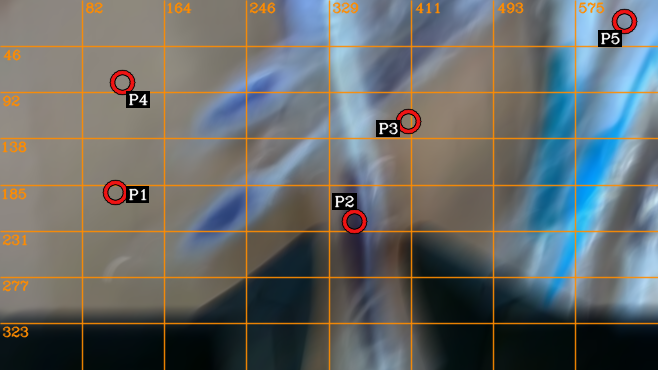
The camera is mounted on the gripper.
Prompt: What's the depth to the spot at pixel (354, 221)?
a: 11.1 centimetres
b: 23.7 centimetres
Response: a

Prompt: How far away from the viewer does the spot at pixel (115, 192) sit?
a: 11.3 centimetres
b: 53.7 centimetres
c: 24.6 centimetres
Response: a

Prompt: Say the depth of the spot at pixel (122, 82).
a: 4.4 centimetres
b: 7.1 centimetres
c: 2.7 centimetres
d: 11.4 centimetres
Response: d

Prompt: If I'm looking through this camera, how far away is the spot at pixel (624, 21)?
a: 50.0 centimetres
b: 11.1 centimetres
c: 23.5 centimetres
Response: b

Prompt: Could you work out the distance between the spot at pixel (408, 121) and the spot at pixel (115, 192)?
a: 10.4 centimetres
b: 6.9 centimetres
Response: a

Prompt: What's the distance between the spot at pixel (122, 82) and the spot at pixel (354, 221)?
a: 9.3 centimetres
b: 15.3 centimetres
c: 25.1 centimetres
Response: a

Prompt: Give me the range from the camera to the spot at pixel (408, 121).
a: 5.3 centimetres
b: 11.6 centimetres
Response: b

